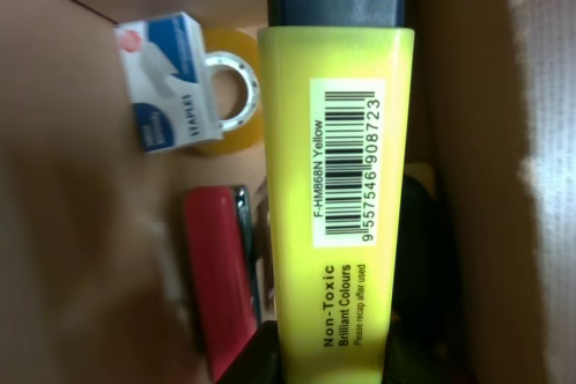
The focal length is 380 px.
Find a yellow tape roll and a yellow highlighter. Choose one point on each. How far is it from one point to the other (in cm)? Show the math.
Yellow tape roll: pixel (230, 41), depth ≈ 17.1 cm
Yellow highlighter: pixel (336, 44), depth ≈ 5.8 cm
Gap across the image ≈ 6.9 cm
Depth gap = 17.1 - 5.8 = 11.3 cm
Distance = √(gap across the image² + depth gap²) = √(6.9² + 11.3²) = 13.2 cm
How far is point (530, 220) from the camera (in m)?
0.10
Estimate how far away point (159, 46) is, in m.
0.15
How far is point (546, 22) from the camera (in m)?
0.18
